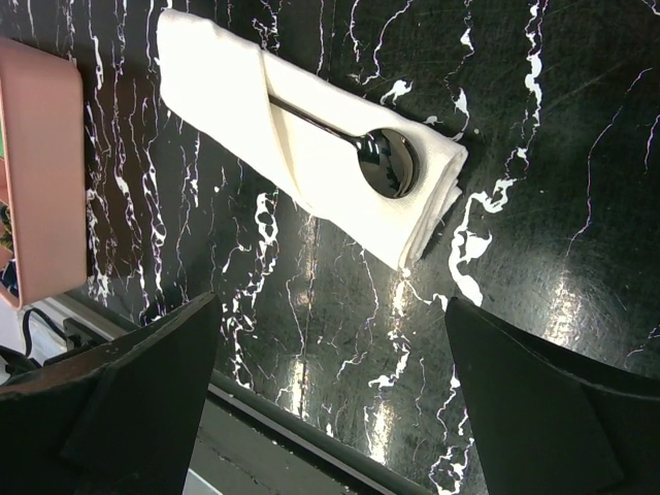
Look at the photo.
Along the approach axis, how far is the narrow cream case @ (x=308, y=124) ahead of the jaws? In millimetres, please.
About 163 millimetres, forward only.
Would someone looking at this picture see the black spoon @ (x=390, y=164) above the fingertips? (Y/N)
Y.
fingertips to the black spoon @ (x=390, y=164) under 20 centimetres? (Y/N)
Y
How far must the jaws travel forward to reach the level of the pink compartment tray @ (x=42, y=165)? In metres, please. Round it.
Roughly 0.27 metres ahead of the tips.
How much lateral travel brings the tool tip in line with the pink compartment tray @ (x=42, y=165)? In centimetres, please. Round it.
For the pink compartment tray @ (x=42, y=165): 32 centimetres to the left.
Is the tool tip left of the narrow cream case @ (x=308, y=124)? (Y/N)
N
